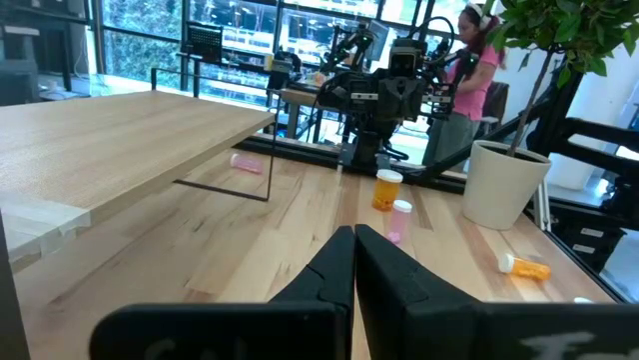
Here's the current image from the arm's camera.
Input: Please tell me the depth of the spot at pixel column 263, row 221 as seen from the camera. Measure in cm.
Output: 48
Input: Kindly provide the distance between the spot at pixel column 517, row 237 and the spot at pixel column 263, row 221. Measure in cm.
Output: 45
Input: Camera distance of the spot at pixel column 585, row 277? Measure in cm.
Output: 49
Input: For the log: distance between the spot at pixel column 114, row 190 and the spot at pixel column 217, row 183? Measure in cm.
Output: 39
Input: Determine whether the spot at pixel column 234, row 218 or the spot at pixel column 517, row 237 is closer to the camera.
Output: spot at pixel column 234, row 218
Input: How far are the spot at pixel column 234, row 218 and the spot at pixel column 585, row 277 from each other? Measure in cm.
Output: 54
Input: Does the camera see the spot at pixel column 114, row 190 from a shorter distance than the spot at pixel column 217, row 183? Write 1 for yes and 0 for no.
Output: 1
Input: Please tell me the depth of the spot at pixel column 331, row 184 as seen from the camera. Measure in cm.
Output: 66
